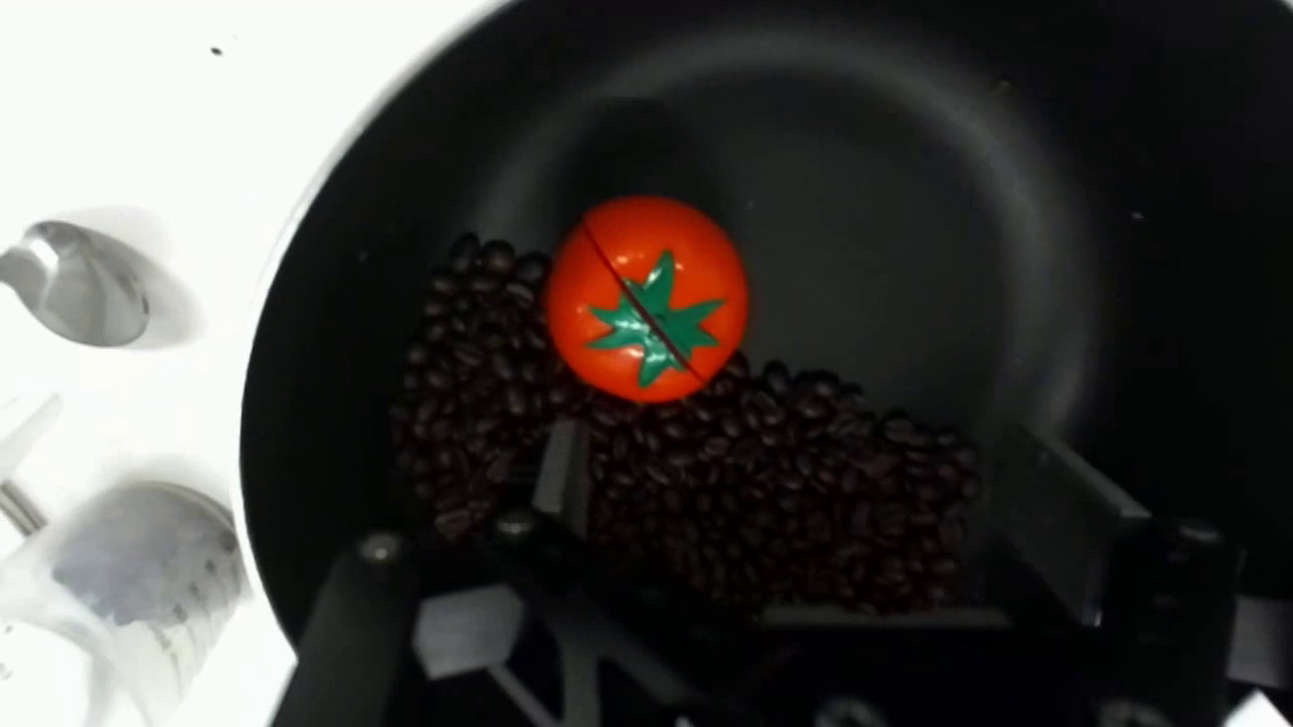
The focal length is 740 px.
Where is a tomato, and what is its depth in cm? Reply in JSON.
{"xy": [649, 296], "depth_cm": 19.6}
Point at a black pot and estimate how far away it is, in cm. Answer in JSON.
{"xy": [990, 173], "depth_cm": 21.7}
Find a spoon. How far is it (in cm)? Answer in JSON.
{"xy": [65, 271], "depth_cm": 23.0}
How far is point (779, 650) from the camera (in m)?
0.083
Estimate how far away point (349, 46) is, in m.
0.225
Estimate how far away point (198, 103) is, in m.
0.230
